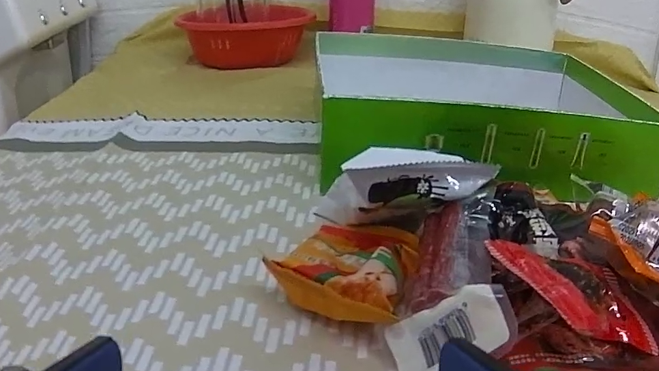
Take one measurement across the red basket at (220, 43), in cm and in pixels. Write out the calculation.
True span ≈ 14.0 cm
Edges: (189, 42), (302, 33)
Span in pixels = sqrt((302 - 189)^2 + (42 - 33)^2) = 113 px
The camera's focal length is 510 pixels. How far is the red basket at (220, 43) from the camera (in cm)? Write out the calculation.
Distance = focal length * true span / span in pixels = 510 * 14.0 / 113 = 63.2 cm
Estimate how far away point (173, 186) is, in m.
0.346
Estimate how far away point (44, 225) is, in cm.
30.3
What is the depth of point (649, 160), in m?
0.308
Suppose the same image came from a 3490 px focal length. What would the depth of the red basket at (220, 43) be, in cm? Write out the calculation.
Distance = focal length * true span / span in pixels = 3490 * 14.0 / 113 = 432.4 cm
